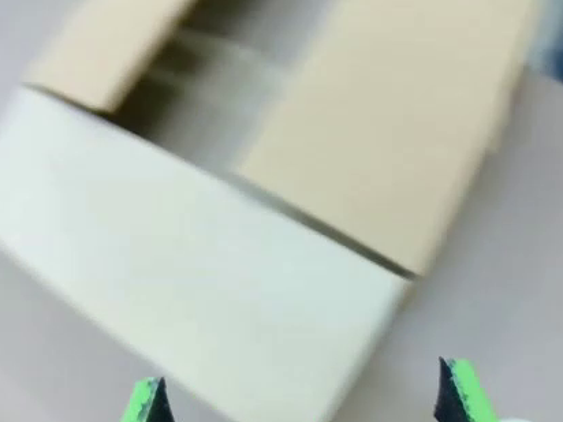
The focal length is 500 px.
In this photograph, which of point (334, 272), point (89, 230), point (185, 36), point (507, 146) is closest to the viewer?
point (334, 272)

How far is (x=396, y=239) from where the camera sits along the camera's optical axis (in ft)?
0.925

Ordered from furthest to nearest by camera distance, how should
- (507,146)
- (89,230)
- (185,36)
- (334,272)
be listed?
(185,36), (507,146), (89,230), (334,272)

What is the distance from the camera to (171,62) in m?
0.494

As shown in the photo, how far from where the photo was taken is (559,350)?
0.333m

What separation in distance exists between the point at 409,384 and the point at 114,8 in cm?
38.8

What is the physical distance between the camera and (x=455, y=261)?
0.375 metres

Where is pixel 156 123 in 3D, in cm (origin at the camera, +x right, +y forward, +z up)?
(-12.2, 47.4, 8.7)

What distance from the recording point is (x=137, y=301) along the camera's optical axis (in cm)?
30.7

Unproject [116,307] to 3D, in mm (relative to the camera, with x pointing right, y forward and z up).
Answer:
(-108, 309, -62)

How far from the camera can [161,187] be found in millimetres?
327

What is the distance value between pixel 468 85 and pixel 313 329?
0.184m

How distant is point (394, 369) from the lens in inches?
14.10

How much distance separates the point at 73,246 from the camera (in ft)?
1.081

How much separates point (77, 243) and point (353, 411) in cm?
23.9

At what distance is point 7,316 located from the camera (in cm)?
45.1

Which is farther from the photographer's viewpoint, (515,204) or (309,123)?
(515,204)

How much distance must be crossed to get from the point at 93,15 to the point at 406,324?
0.368m

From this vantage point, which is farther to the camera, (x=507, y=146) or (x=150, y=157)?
(x=507, y=146)

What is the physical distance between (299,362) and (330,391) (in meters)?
0.024

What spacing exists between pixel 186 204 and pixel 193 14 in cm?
28.6

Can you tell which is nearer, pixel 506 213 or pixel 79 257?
pixel 79 257

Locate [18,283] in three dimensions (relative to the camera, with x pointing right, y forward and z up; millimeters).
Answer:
(-271, 459, -69)
